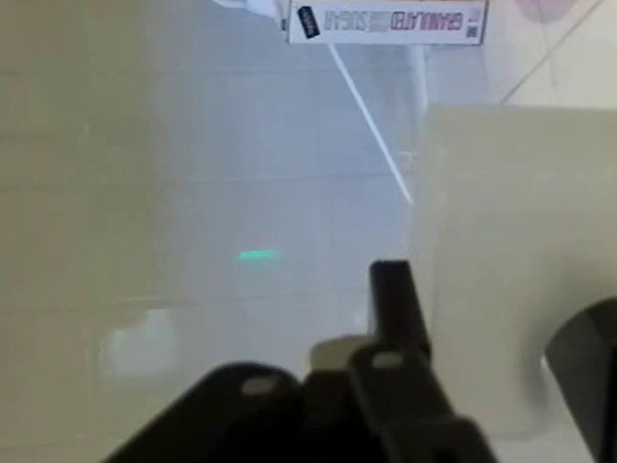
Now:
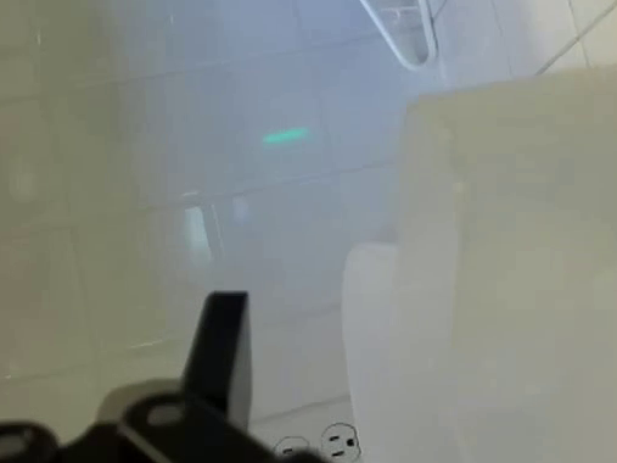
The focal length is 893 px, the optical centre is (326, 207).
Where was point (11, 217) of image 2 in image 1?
[35, 293]
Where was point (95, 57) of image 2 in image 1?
[133, 159]
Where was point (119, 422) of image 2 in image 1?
on the gripper
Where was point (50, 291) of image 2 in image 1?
[60, 368]
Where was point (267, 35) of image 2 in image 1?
[289, 161]
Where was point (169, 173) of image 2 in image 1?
[185, 273]
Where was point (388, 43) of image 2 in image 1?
[396, 183]
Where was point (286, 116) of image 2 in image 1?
[297, 235]
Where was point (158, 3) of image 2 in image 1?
[197, 119]
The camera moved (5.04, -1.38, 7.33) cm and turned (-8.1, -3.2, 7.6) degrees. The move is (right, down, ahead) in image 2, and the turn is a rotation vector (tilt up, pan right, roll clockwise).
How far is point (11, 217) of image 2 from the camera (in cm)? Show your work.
In image 1: (35, 293)
Lens distortion: small
With the camera's turn undone = (35, 293) rotated by (8.1, 3.2, -7.6) degrees = (96, 200)
Shift in x = 96 - 11 = 85 px
Pixels from centre = 96 - 326 = -230 px
Depth = (focal length * move right - pixels from centre * move ahead) / shift = (893 * 5.04 - (-230) * 7.33) / 85 = (4500.72 - (-1685.9)) / 85 = 6186.62 / 85 = 72.8 cm
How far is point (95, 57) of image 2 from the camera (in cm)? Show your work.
In image 1: (133, 159)
Lens distortion: small
With the camera's turn undone = (133, 159) rotated by (8.1, 3.2, -7.6) degrees = (169, 55)
Shift in x = 169 - 95 = 74 px
Pixels from centre = 169 - 326 = -157 px
Depth = (focal length * move right - pixels from centre * move ahead) / shift = (893 * 5.04 - (-157) * 7.33) / 74 = (4500.72 - (-1150.81)) / 74 = 5651.53 / 74 = 76.4 cm
